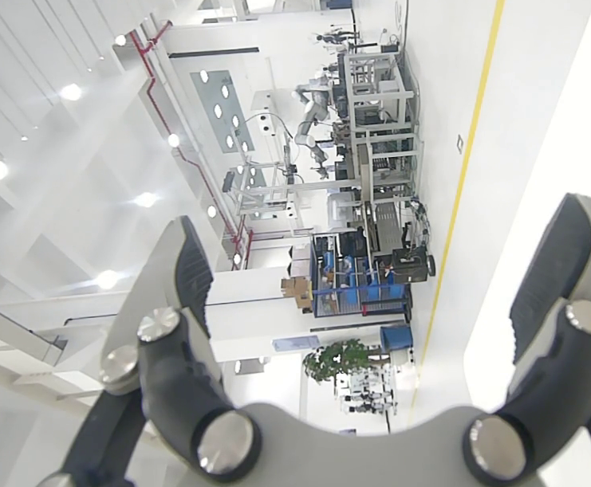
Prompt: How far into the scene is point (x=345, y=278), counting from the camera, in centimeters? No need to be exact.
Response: Somewhere near 562 cm.

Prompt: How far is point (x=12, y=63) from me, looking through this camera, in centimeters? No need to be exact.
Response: Close to 279 cm.

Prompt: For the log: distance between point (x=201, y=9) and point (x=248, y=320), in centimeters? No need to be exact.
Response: Around 525 cm, point to point.

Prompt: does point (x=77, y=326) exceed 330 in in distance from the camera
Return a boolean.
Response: false

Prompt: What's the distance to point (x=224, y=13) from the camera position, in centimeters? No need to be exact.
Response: Close to 570 cm.

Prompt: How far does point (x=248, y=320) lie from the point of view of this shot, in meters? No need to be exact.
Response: Point (x=248, y=320) sits about 6.42 m away.

